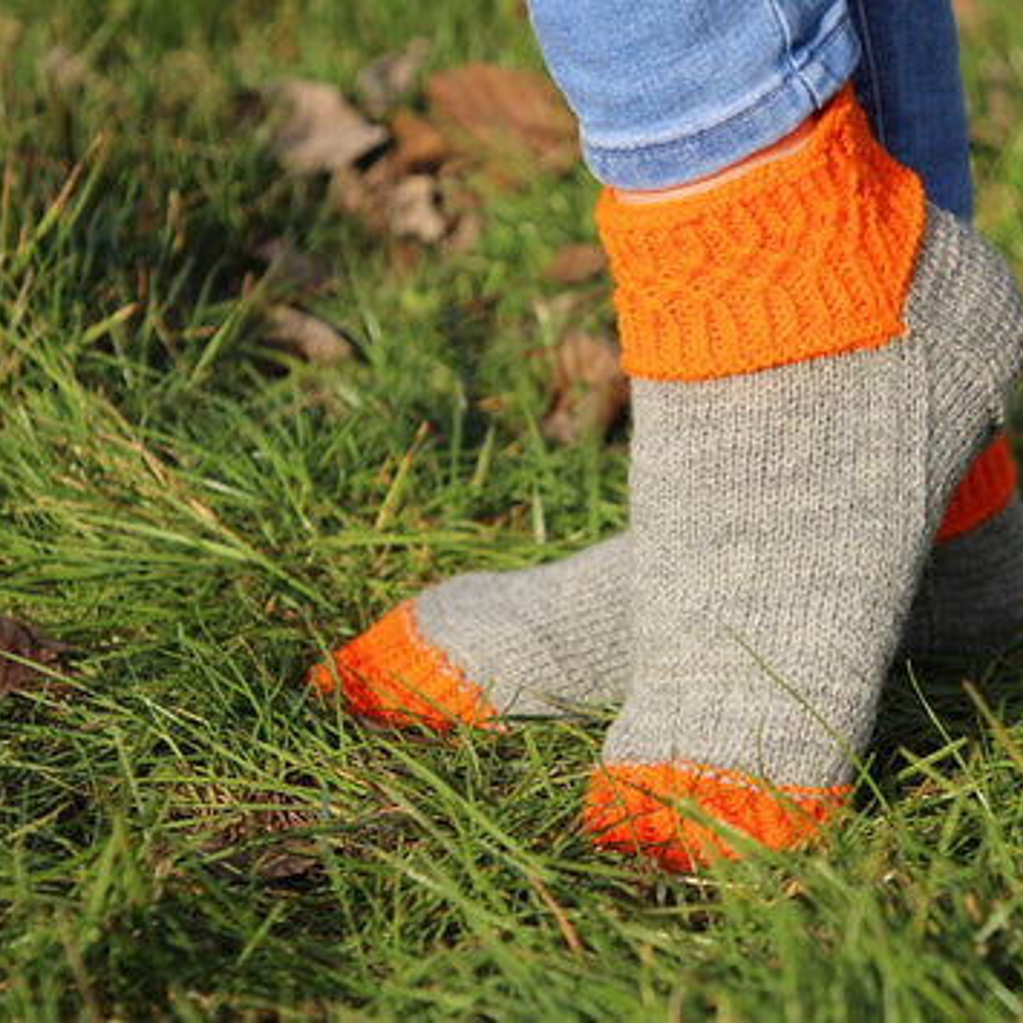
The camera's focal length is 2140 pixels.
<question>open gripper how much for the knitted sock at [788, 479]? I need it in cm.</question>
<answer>10.8 cm</answer>
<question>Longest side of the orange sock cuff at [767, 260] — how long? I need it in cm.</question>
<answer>11.0 cm</answer>
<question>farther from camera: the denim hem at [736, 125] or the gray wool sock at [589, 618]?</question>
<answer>the gray wool sock</answer>
